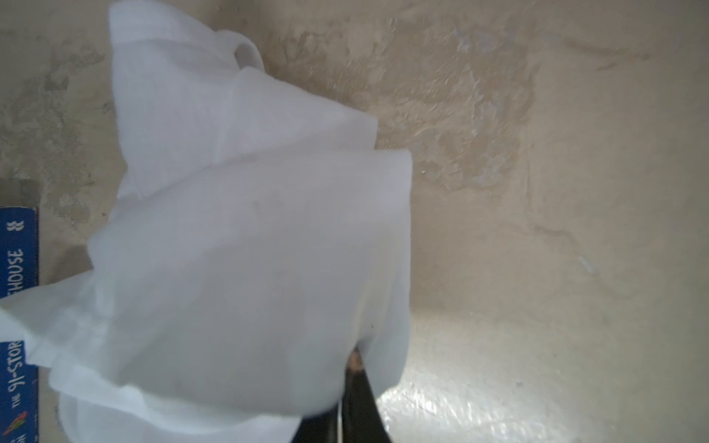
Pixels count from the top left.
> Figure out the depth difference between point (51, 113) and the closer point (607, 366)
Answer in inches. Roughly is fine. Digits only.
3
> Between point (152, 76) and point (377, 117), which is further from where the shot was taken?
point (377, 117)
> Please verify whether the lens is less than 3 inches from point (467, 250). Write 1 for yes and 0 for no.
0
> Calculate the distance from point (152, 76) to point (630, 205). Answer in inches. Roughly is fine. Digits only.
8
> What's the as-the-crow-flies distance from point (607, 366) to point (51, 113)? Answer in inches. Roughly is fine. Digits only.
15
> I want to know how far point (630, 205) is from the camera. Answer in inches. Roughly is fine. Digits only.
4
